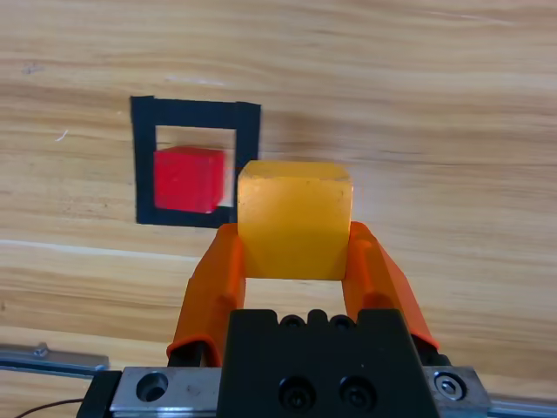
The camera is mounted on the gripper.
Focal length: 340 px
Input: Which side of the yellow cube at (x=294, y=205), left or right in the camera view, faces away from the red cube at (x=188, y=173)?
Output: Right.
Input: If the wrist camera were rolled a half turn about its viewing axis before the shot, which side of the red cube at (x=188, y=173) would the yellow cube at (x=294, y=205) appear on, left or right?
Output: Left.
